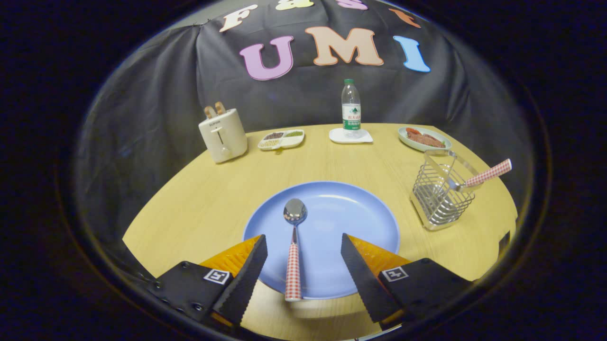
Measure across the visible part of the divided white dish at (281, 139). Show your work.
Real span ≈ 16.6 cm
Edges: (258, 143), (304, 136)
Span in pixels = √((304 - 258)² + (143 - 136)²) = 47 px
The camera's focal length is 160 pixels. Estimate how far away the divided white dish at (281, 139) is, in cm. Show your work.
Depth = focal length · real span / span in pixels = 160 · 16.6 / 47 = 56.5 cm
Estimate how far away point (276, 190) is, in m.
0.313
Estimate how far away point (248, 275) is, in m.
0.079
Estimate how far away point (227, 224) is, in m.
0.241
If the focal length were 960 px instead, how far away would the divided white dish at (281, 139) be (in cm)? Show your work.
Depth = focal length · real span / span in pixels = 960 · 16.6 / 47 = 339.1 cm
